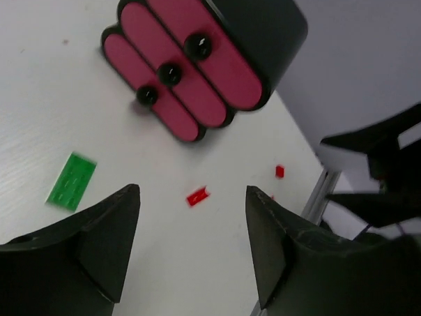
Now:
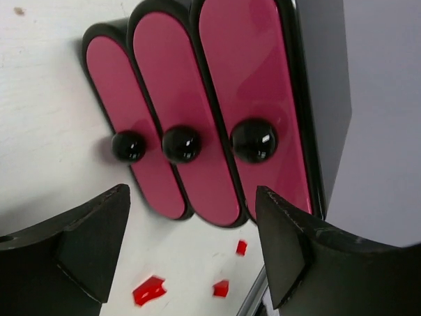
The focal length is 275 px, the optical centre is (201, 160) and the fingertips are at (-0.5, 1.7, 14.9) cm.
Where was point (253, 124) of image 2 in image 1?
[193, 37]
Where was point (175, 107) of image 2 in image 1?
[158, 54]
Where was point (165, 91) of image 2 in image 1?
[149, 48]
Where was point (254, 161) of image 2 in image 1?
[202, 57]
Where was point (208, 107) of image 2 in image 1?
[173, 45]
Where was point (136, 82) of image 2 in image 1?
[135, 52]
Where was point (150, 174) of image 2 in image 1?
[167, 111]
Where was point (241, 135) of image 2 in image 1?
[189, 46]
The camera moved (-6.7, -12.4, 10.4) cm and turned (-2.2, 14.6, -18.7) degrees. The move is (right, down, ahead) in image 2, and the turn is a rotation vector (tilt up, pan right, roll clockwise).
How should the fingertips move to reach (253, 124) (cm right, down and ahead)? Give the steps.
Same point in image 1: (193, 37)
Lens distortion: small
Corrected for the turn = (193, 37) rotated by (2.2, -14.6, 18.7) degrees = (166, 14)
Disparity in y = 14 − 124 = -110 px
Pixels from centre = 14 − 160 = -146 px
Depth = (focal length × move down − pixels from centre × move ahead) ÷ disparity = (275 × (-12.4) − (-146) × 10.4) ÷ (-110) = (-3410 − (-1518.4)) ÷ (-110) = -1891.6 ÷ (-110) = 17.2 cm
Right of the camera = (x − centre x) × depth ÷ focal length = (253 − 201) × 17.2 ÷ 275 = 3.3 cm
Down from the camera = (y − centre y) × depth ÷ focal length = (124 − 160) × 17.2 ÷ 275 = -2.3 cm
Offset = (right, down, depth) − fingertips = (3.3, -2.3, 17.2) − (-0.5, 1.7, 14.9) = (3.8, -4.0, 2.3) cm
Between the fingers? no
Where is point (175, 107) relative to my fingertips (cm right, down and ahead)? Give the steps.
Same point in image 1: (158, 54)
Lens distortion: small
Corrected for the turn = (158, 54) rotated by (2.2, -14.6, 18.7) degrees = (124, 14)
Disparity in y = 14 − 107 = -93 px
Pixels from centre = 14 − 160 = -146 px
Depth = (focal length × move down − pixels from centre × move ahead) ÷ disparity = (275 × (-12.4) − (-146) × 10.4) ÷ (-93) = (-3410 − (-1518.4)) ÷ (-93) = -1891.6 ÷ (-93) = 20.3 cm
Right of the camera = (x − centre x) × depth ÷ focal length = (175 − 201) × 20.3 ÷ 275 = -1.9 cm
Down from the camera = (y − centre y) × depth ÷ focal length = (107 − 160) × 20.3 ÷ 275 = -3.9 cm
Offset = (right, down, depth) − fingertips = (-1.9, -3.9, 20.3) − (-0.5, 1.7, 14.9) = (-1.4, -5.6, 5.4) cm
Between the fingers? no
